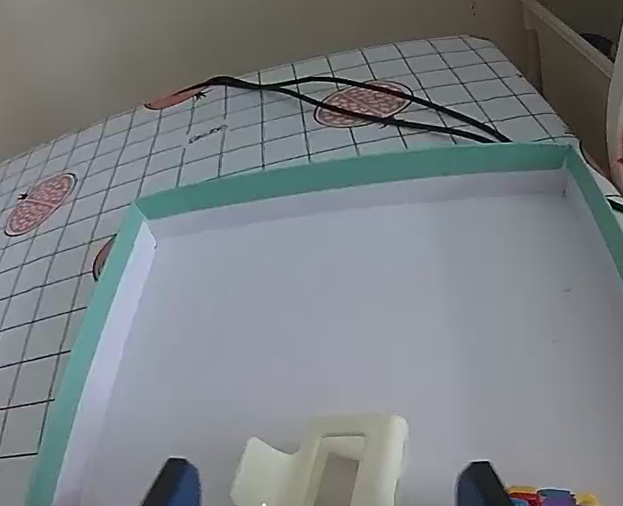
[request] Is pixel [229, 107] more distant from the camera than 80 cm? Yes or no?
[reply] No.
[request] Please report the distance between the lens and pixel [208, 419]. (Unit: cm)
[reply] 19.7 cm.
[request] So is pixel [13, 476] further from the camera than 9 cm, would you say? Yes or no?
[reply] Yes.
